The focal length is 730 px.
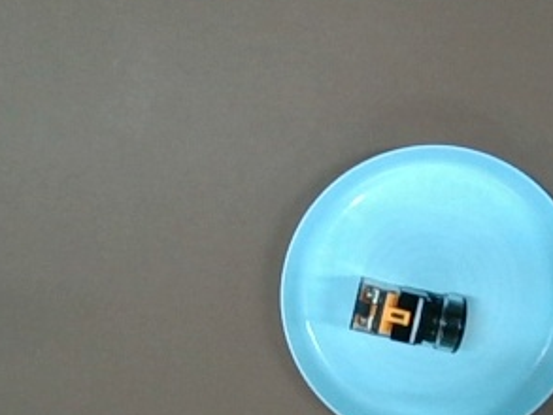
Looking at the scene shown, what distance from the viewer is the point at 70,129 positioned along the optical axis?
48.5 cm

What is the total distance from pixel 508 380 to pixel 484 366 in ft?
0.056

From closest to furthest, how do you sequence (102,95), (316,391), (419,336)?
1. (419,336)
2. (316,391)
3. (102,95)

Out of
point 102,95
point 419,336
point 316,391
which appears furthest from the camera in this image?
point 102,95

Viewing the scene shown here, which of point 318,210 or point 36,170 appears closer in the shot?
point 318,210

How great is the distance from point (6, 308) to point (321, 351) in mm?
207

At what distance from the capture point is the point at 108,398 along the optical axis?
0.487 metres

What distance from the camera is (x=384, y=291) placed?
0.427 m

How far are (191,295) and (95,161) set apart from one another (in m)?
0.105

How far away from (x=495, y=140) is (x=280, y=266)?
0.516ft

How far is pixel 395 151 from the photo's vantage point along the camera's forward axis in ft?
1.440

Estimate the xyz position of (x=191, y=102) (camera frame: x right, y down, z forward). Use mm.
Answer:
(-52, -66, 473)

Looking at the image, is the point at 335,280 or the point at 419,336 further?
the point at 335,280

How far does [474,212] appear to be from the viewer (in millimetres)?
444

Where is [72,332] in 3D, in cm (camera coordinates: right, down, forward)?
(-13.1, 8.2, 48.9)

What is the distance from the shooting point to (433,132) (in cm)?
45.2

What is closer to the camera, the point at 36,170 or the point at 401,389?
the point at 401,389

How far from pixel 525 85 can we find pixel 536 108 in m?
0.016

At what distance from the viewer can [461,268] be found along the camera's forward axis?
447 mm

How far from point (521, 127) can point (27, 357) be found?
1.151 ft

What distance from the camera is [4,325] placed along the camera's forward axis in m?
0.496

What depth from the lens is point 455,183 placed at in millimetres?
443

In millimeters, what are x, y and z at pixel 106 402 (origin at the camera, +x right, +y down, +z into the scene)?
(-109, 127, 488)
